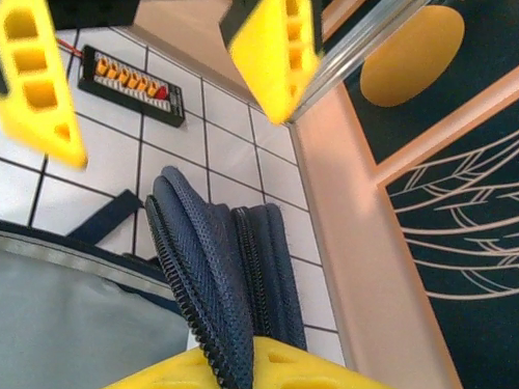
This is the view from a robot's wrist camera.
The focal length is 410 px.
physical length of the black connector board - 14.3 cm.
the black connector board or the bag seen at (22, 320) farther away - The black connector board.
